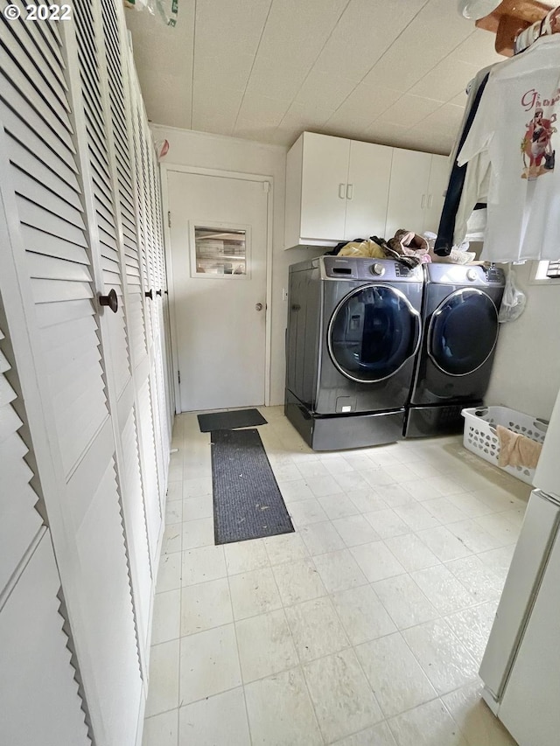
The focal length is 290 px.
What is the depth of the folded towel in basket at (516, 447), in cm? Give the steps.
Endpoints: (498, 446), (542, 446)
Actual size ≈ 26.5 cm
Size in the image = 542 - 498 = 44 px
Depth = focal length * actual size / size in the image = 290 * 26.5 / 44 = 174.7 cm
